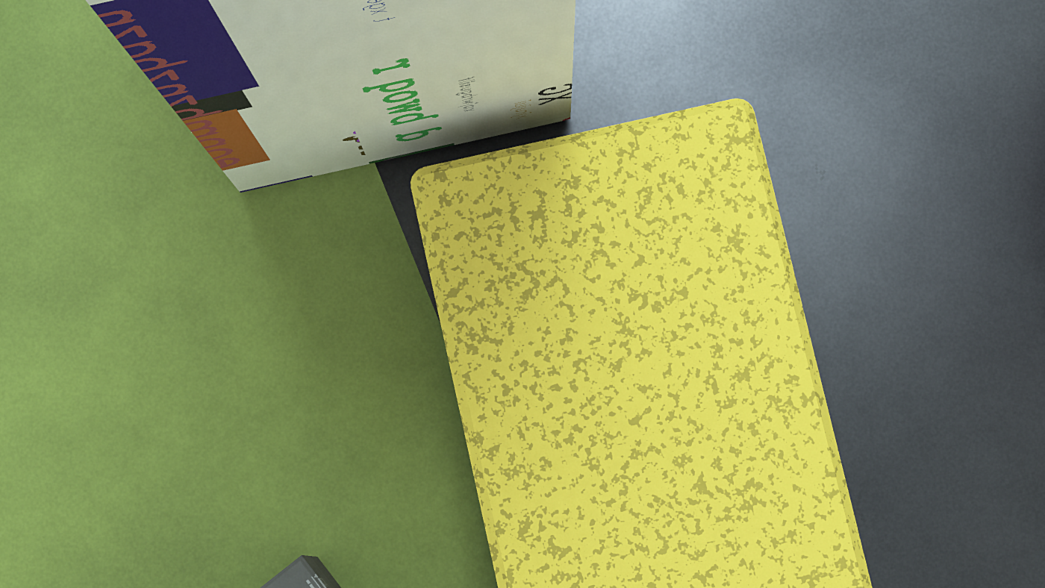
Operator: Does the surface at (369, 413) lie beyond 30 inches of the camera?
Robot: no
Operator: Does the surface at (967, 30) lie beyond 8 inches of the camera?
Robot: yes
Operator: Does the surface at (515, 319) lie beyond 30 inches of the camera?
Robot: no
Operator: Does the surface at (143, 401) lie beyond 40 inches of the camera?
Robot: no
